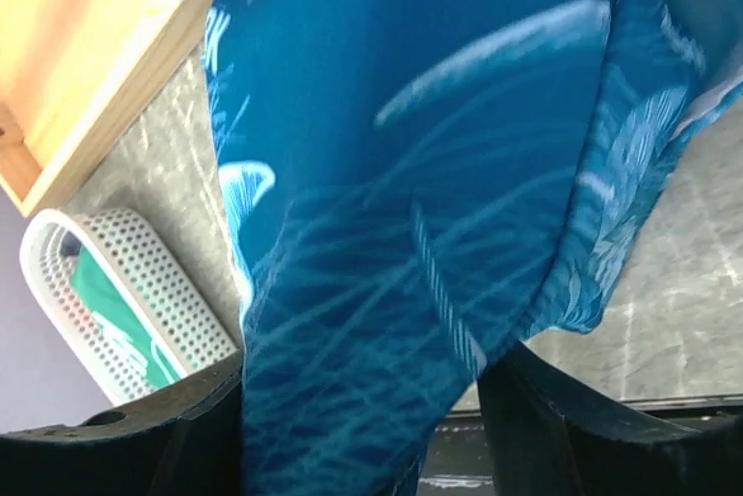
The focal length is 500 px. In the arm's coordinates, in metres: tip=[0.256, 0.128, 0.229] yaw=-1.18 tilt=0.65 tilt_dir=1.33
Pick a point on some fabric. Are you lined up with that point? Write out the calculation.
Fabric: at (410, 280)
Where the gripper would land if lowered straight down: (582, 148)
Offset right in the image ≈ 0.032 m, ignoring height (the point only appears left of the landing spot because of the viewpoint)
Offset up in the image ≈ 0.046 m, ignoring height (the point only appears below the landing spot because of the viewpoint)
Image right, in the arm's axes = (cos(yaw), sin(yaw)) = (cos(-1.18), sin(-1.18)) = (0.381, -0.925)
Image up, in the arm's axes = (-sin(yaw), cos(yaw)) = (0.925, 0.381)
Move = offset right × image right + offset up × image up = 0.032 × (0.381, -0.925) + 0.046 × (0.925, 0.381) = (0.055, -0.012) m
Target = tip + move = (0.256, 0.128) + (0.055, -0.012) = (0.311, 0.116) m
Distance to move = √(0.055² + (-0.012)²) = 0.056 m
Lined up (within 0.02 m)? 0.056 ≥ 0.02, so no
